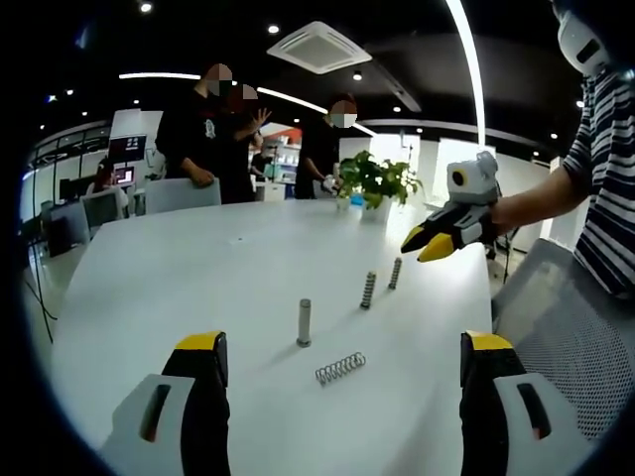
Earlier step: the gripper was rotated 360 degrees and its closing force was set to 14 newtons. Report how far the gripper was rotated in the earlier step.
The gripper was rotated 360 degrees.

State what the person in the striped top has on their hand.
a gripper device with yellow tips

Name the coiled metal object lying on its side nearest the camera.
a spring

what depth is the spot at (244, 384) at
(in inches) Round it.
6 inches

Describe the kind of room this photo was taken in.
an office

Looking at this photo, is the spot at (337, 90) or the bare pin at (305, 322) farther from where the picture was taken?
the spot at (337, 90)

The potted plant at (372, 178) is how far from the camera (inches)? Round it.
36 inches

